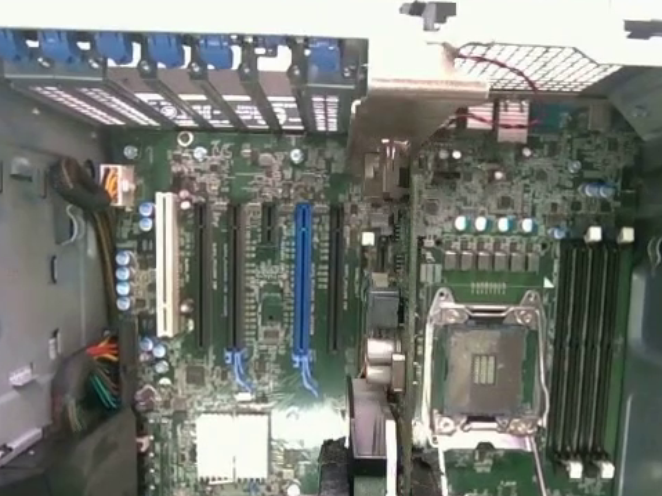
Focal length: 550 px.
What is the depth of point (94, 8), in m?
0.18
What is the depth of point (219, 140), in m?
0.33
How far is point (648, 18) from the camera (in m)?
0.20
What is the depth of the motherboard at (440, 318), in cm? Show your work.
Real size ≈ 30.5 cm
Edges: (137, 323), (623, 315)
Size in the image = √((623 - 137)² + (323 - 315)²) = 486 px
Depth = focal length · real size / size in the image = 550 · 30.5 / 486 = 34.5 cm
